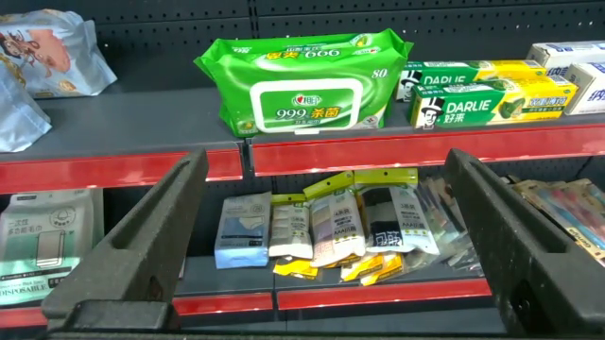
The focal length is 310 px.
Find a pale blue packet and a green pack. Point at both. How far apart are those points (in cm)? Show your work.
Pale blue packet: at (242, 235), depth ~ 72.3 cm
Green pack: at (303, 84), depth ~ 31.1 cm
Gap across the image ~ 27.4 cm
Depth gap = 72.3 - 31.1 = 41.2 cm
Straight-line distance = sqrt(gap across the image**2 + depth gap**2) = sqrt(27.4**2 + 41.2**2) = 49.5 cm
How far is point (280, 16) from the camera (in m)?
0.568
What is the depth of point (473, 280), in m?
0.644
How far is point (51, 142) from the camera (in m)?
0.410
